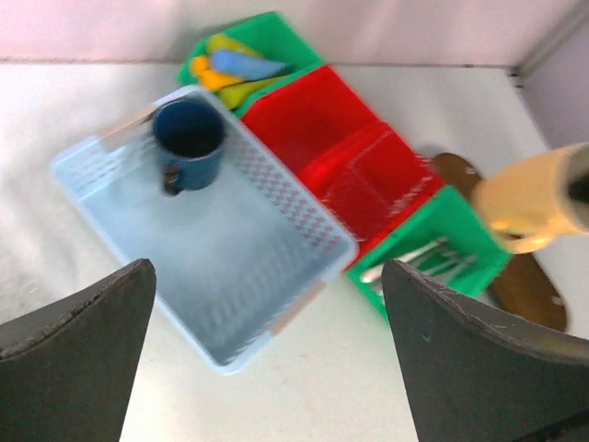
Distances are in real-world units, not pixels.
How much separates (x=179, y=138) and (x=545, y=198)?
0.412m

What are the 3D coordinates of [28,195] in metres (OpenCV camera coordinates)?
(-0.326, -0.031, 0.463)

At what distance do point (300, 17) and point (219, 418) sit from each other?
1.865ft

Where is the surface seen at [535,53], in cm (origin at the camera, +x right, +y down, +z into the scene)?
(48.2, -33.6, 81.9)

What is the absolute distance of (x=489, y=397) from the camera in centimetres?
8.0

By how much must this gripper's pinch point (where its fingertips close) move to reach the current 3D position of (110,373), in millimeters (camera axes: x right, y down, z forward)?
(-41, 23, -42)

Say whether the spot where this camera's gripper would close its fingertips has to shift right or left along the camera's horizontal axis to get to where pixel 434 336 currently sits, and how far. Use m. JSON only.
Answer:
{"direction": "right", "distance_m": 0.047}

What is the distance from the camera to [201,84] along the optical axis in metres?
0.536

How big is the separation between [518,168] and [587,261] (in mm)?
387

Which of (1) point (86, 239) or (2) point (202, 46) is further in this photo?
(2) point (202, 46)

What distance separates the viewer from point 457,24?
0.708 m

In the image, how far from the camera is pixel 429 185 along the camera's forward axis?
53.3cm

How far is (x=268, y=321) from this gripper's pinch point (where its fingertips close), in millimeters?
343

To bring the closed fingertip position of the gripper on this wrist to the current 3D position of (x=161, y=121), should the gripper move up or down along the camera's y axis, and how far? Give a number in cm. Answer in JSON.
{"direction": "up", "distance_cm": 13.9}

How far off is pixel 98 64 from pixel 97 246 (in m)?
0.291

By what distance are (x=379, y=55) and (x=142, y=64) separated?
0.417 metres

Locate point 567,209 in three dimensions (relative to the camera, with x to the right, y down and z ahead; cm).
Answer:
(23.0, -1.0, 34.6)

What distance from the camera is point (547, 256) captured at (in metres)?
0.642

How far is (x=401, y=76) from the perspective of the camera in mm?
735

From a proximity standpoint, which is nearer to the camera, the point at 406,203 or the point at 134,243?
the point at 134,243

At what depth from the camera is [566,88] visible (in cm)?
79.0

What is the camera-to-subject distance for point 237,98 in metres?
0.529

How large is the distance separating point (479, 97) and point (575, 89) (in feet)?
0.600

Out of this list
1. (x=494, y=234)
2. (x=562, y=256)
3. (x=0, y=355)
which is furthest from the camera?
(x=562, y=256)

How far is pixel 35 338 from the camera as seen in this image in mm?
75

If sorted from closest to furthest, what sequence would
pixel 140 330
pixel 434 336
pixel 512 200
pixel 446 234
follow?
pixel 434 336 → pixel 140 330 → pixel 512 200 → pixel 446 234

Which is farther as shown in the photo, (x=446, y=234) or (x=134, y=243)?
(x=446, y=234)
